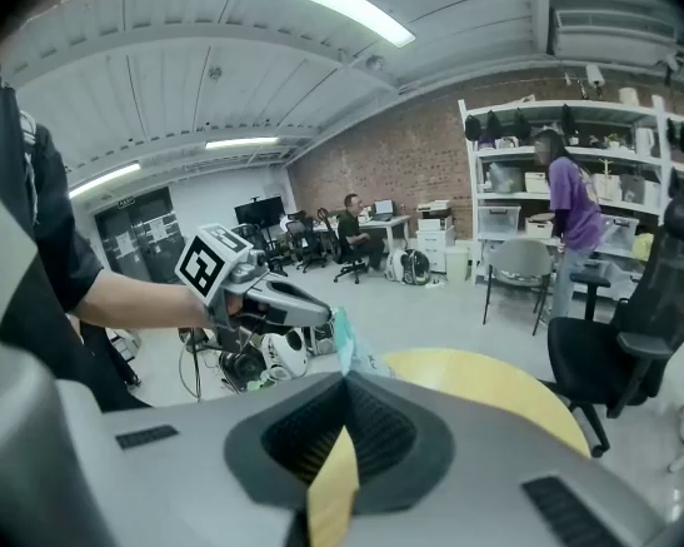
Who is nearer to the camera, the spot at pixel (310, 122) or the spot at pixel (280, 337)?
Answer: the spot at pixel (280, 337)
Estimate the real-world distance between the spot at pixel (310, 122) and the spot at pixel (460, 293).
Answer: 4.05 meters
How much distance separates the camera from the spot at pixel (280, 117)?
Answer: 2.72 meters
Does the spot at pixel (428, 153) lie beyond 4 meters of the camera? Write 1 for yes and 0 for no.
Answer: 0
